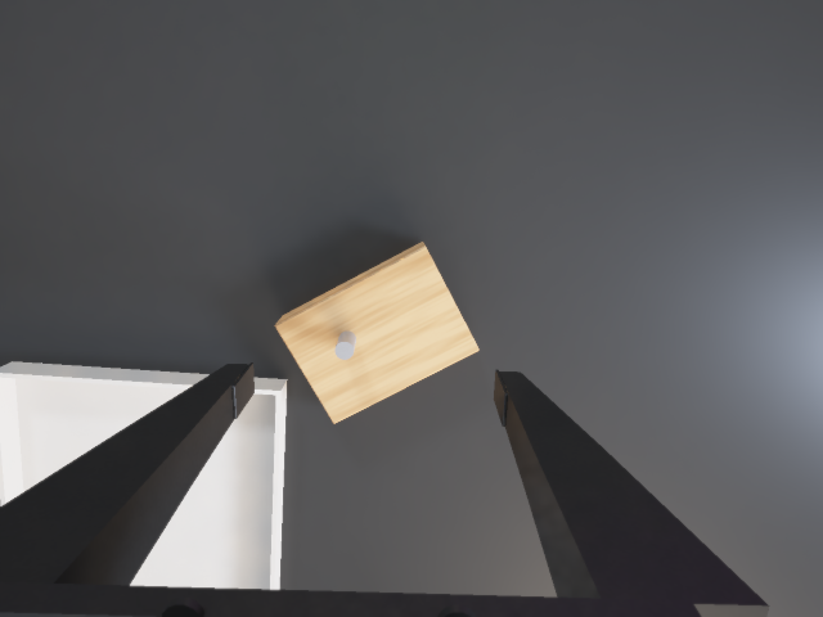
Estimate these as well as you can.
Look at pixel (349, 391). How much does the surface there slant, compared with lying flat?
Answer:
0°
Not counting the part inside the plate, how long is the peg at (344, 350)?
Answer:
0.6 inches
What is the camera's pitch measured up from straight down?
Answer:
13°
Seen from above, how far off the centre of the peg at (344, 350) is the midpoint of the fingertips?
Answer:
0.4 inches
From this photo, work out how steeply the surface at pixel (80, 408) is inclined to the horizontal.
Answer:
0°
